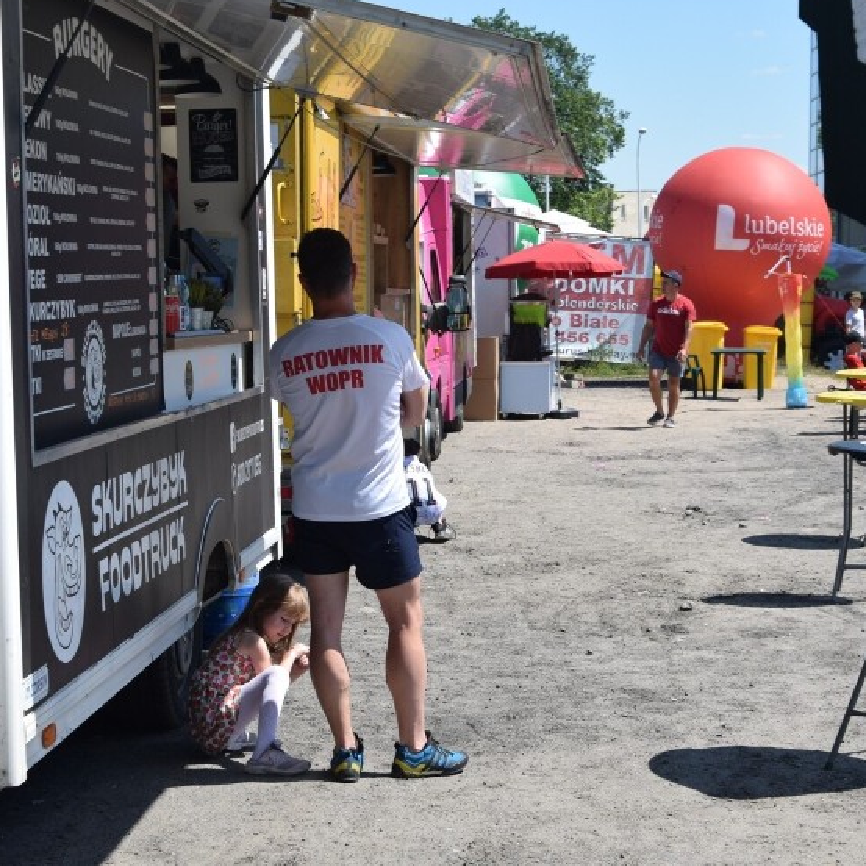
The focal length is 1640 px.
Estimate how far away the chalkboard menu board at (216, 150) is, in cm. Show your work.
Edges: (213, 108), (213, 182)
Real size ~ 32.9 cm
Apparent size = 182 - 108 = 74 px
Distance = focal length * real size / apparent size = 1640 * 32.9 / 74 = 729.1 cm
